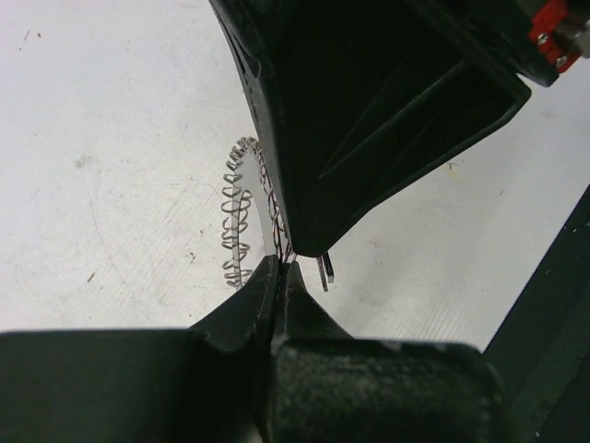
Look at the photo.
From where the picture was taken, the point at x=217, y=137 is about 37.7 cm away.
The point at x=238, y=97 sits 38.1 cm from the camera.
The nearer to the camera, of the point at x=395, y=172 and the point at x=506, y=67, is the point at x=506, y=67.
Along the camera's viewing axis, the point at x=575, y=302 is 29.6 cm out.
